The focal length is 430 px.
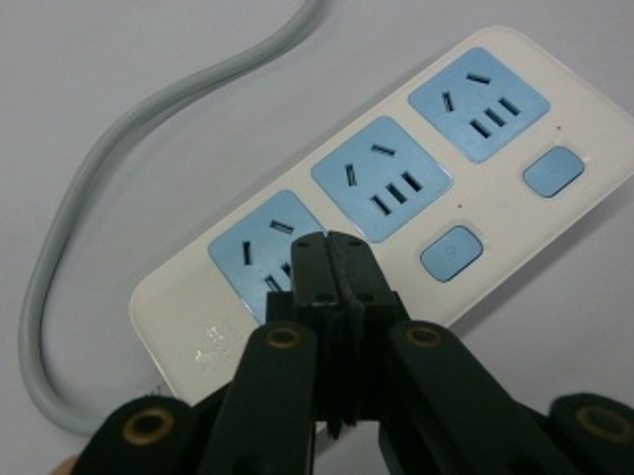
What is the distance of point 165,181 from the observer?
18.1 centimetres

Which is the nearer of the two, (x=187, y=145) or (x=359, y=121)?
(x=359, y=121)

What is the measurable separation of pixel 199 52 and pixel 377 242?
0.135 metres

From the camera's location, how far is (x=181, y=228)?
0.568 feet

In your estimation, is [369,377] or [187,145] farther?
[187,145]

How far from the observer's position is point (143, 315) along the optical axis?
13.3cm

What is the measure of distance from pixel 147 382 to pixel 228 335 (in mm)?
50

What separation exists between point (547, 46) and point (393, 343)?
0.579 ft

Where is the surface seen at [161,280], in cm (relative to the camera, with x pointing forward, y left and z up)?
(13.6, 5.0, -1.4)

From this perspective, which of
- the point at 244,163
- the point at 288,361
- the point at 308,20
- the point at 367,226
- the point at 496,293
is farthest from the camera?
the point at 308,20

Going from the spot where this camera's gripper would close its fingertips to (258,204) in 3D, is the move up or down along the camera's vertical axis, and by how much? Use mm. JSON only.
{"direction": "up", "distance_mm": 18}

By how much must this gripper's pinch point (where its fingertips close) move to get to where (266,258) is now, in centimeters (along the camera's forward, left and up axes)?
(2.1, 1.9, 0.1)

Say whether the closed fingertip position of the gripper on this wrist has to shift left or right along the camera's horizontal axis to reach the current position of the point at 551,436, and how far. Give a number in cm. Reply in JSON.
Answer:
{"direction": "right", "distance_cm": 2.8}

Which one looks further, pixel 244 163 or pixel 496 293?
pixel 244 163

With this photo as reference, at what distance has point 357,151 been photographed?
0.144 metres

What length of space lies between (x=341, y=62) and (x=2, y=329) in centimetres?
18.2

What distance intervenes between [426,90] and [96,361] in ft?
0.511

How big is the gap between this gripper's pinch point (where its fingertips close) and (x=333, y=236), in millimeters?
8

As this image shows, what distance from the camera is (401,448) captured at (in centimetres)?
6.9

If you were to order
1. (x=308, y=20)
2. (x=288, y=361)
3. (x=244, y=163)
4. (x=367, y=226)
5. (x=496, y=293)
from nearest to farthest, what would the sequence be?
1. (x=288, y=361)
2. (x=367, y=226)
3. (x=496, y=293)
4. (x=244, y=163)
5. (x=308, y=20)

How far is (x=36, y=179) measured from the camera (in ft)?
0.610

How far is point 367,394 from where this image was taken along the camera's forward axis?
7.9cm

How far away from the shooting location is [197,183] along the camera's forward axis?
0.588ft

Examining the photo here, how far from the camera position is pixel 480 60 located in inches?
5.94

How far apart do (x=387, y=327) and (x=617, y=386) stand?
113mm

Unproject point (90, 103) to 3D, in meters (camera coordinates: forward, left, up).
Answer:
(0.197, 0.108, 0.063)

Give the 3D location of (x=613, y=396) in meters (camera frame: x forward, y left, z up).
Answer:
(0.144, -0.096, -0.052)
